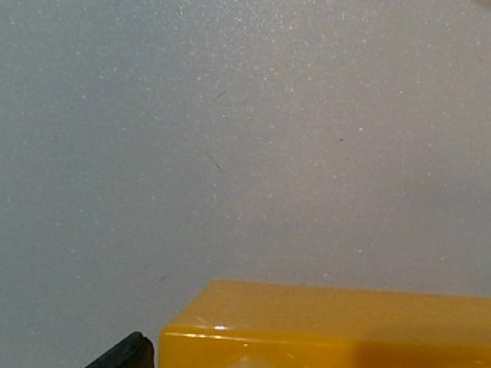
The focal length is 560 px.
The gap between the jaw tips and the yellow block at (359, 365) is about 2.0 centimetres.
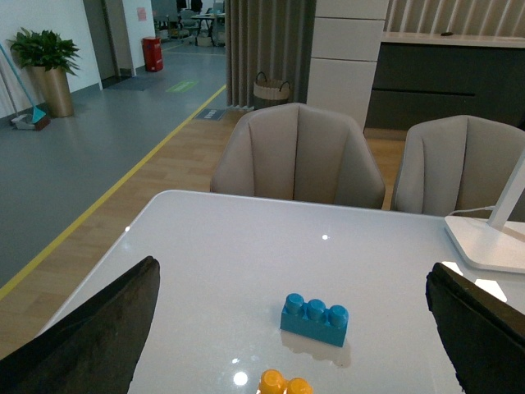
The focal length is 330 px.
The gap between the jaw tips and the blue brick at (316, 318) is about 38.8 centimetres.
